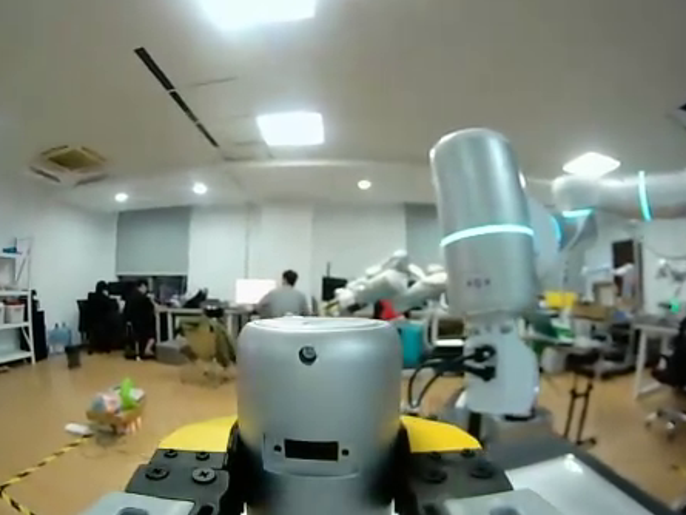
Prompt: dist the grey cylindrical probe at (318, 390) to pixel (537, 181) in meters? No need to be exact. Digits only.
Response: 5.0

Prompt: dist pixel (174, 307) to pixel (543, 358) in meters? No need to be exact. Digits only.
Response: 5.2

Prompt: dist pixel (136, 356) to pixel (60, 187) in meters? No need to be exact. Digits only.
Response: 2.8

